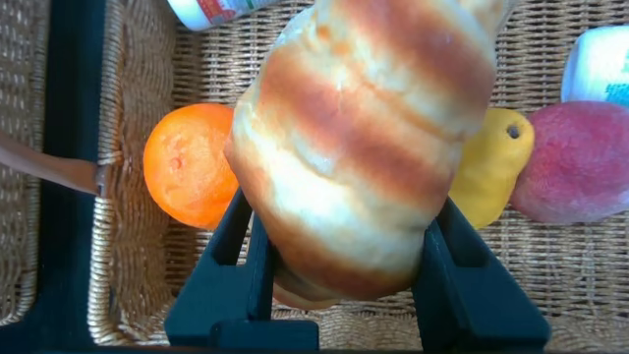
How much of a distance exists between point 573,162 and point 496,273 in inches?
4.86

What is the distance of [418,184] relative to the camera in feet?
0.241

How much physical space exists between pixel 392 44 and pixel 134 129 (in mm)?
166

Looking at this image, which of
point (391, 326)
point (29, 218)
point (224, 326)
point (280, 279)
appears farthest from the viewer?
point (29, 218)

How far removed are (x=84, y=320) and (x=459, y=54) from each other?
0.935 ft

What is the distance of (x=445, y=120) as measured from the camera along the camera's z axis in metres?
0.072

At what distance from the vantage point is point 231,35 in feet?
0.752

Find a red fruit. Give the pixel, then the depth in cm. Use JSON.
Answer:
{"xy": [580, 162], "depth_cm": 15.4}

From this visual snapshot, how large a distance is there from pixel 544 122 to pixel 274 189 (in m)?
0.162

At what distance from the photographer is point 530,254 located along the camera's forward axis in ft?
0.700

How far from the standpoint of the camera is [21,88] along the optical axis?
0.722 ft

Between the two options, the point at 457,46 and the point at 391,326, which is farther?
the point at 391,326

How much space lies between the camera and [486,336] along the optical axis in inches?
2.39

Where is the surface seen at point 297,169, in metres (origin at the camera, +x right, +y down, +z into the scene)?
(-0.004, -0.003, 0.075)

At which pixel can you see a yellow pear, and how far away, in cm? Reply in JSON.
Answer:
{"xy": [491, 166], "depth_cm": 14.5}

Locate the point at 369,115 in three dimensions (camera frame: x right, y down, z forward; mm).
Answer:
(12, -14, 69)

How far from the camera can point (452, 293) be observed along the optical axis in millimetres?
69

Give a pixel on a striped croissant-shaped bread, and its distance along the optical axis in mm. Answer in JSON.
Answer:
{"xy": [369, 137], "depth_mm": 70}

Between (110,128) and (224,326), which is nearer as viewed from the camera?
(224,326)

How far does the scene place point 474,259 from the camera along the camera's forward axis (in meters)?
0.079
